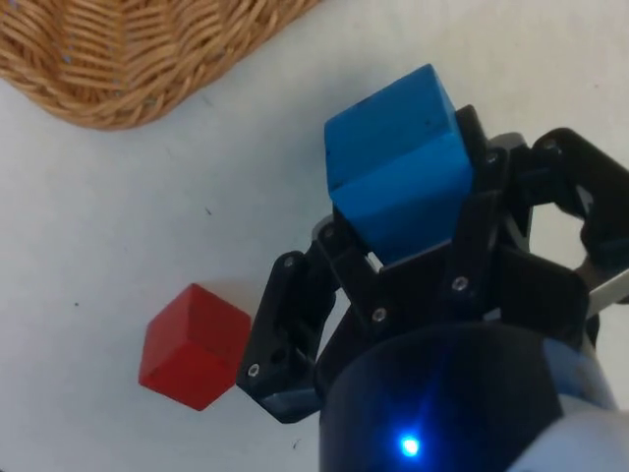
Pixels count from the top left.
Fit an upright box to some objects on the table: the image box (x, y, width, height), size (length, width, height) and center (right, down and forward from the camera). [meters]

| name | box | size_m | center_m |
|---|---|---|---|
| red cube | [140, 284, 111, 127] | [0.050, 0.049, 0.051] | [-0.076, 0.068, 0.382] |

